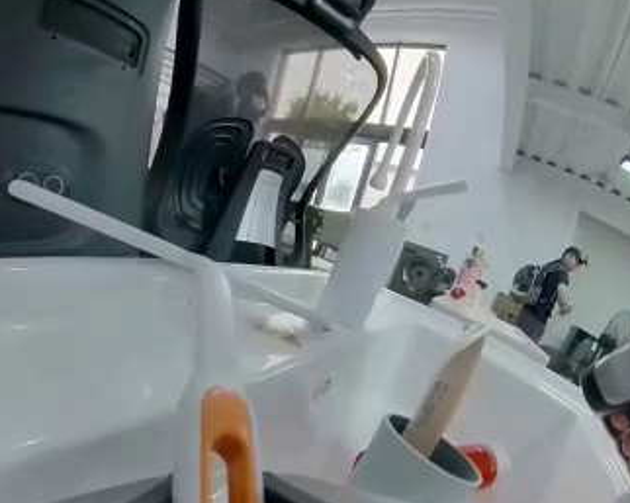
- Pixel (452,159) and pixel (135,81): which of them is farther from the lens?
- pixel (452,159)
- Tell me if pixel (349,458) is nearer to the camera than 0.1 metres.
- no
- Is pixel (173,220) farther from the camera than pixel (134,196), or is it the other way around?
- pixel (173,220)
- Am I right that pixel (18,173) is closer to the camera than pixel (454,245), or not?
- yes
